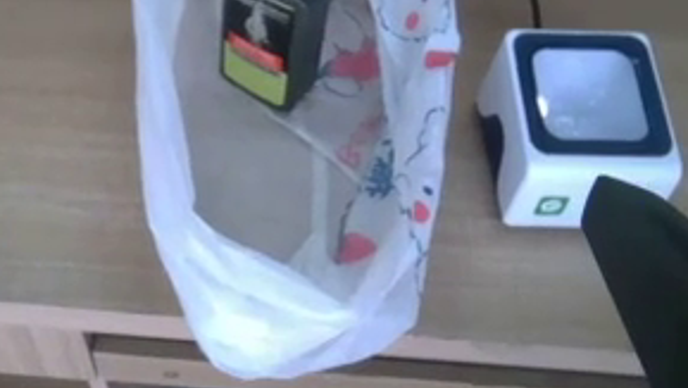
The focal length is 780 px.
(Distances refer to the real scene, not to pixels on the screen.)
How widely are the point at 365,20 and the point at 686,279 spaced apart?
0.483 metres

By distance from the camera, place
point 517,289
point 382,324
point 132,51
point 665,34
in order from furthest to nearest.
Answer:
point 665,34
point 132,51
point 517,289
point 382,324

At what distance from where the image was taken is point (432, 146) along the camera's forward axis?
16.70 inches

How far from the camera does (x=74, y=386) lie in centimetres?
96.0

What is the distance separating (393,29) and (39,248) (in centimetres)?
25.5

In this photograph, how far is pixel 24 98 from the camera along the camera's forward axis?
498 millimetres

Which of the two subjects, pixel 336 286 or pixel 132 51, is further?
pixel 132 51

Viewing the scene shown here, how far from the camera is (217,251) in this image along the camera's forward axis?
13.83 inches

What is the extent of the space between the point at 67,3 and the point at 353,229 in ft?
0.901

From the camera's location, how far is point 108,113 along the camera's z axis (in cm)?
50.1

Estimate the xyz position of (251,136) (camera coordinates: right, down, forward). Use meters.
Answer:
(-0.061, -0.036, 0.504)

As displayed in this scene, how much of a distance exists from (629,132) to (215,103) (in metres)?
0.247

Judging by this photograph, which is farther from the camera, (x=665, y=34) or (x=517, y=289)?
(x=665, y=34)

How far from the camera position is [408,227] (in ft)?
1.320

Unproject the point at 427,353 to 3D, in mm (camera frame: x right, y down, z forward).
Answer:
(45, 90, 453)

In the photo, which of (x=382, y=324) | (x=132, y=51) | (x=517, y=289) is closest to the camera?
(x=382, y=324)

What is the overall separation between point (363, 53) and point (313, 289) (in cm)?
24.9

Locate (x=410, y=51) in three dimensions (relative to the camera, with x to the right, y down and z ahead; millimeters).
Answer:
(37, -85, 492)

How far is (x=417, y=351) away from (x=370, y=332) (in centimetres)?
5.4

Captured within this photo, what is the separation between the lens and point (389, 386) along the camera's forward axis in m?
0.536

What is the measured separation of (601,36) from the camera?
50.9 centimetres

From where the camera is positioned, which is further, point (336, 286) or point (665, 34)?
point (665, 34)

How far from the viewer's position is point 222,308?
369mm
